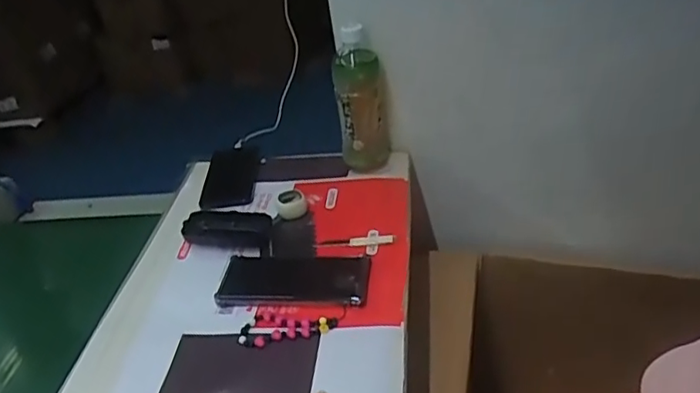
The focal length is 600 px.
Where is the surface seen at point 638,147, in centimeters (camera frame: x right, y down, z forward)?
(46.6, -7.9, 96.8)

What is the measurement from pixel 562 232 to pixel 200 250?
0.721 meters

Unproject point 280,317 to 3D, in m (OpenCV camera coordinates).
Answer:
(-0.073, 0.127, 0.629)

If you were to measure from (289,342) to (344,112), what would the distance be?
0.337 meters

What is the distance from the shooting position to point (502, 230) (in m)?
1.150

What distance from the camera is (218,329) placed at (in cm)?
62.9

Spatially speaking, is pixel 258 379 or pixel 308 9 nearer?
pixel 258 379

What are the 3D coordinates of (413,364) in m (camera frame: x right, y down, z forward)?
(0.078, 0.205, 0.734)

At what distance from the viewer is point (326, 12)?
2.597ft

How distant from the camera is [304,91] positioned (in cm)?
95.8

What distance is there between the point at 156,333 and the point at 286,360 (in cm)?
15.5

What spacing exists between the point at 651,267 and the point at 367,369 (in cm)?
77.2

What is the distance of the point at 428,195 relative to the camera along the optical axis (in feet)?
3.568

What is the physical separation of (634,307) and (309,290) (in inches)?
19.84

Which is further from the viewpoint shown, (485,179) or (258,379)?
(485,179)

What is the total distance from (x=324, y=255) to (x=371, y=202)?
14.4 cm

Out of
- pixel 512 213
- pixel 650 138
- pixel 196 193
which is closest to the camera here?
pixel 196 193

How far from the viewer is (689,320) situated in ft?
2.885

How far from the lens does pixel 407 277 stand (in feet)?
2.190

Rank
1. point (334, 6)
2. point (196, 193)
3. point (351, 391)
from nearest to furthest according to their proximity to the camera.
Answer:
point (351, 391) < point (334, 6) < point (196, 193)

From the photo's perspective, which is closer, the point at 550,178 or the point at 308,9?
the point at 308,9

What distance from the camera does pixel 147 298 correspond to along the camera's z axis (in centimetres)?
69.5

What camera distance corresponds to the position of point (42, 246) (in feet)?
3.014
